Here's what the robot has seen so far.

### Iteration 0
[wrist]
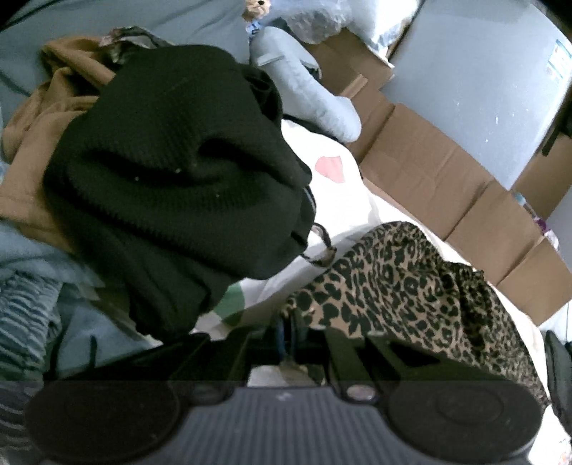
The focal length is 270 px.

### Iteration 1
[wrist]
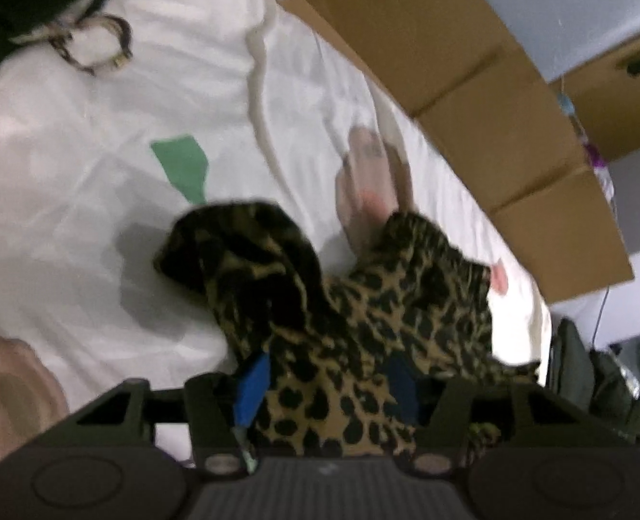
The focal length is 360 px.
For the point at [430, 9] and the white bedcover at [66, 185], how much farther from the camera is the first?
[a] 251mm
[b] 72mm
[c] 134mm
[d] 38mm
a
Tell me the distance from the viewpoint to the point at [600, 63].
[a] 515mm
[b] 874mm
a
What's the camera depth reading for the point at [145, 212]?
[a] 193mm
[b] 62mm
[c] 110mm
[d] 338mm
a
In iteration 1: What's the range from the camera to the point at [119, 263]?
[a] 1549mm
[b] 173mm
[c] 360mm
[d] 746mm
b
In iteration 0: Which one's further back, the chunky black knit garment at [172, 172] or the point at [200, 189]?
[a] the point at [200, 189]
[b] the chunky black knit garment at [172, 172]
a
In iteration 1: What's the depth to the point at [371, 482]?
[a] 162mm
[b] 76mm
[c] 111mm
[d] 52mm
d
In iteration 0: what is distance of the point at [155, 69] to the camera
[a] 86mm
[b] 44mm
a
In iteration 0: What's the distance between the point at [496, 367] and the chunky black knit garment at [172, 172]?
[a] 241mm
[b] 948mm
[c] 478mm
c
